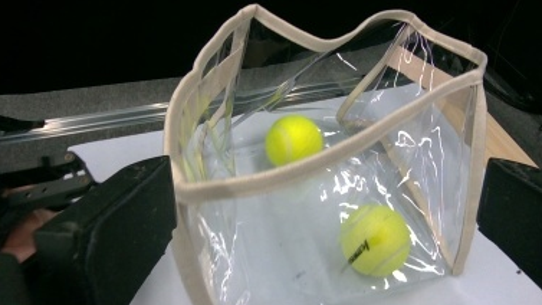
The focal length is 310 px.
> How wide do my fingers need to spread to hold the tennis ball @ [375, 233], in centimeters? Just the number.
6.7
> Find the real distance, not the image one, between the bag @ [384, 84] and the tennis ball @ [375, 233]. Report lengths in centimeters. Just the number.
19.0
> What's the depth to the bag @ [384, 84], in centimeters? Just the number.
38.3
